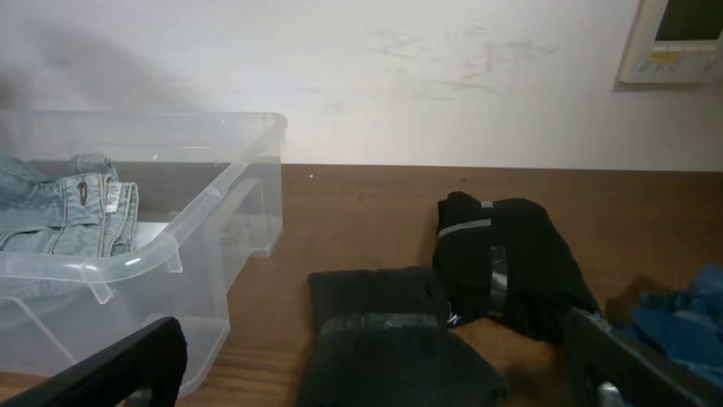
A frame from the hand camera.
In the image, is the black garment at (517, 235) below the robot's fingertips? No
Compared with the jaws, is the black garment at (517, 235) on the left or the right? Right
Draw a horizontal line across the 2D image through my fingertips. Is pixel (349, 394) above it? No
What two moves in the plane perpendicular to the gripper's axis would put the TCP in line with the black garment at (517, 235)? 0.149 meters right and 0.101 meters down
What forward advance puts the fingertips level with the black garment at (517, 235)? 0.230 meters
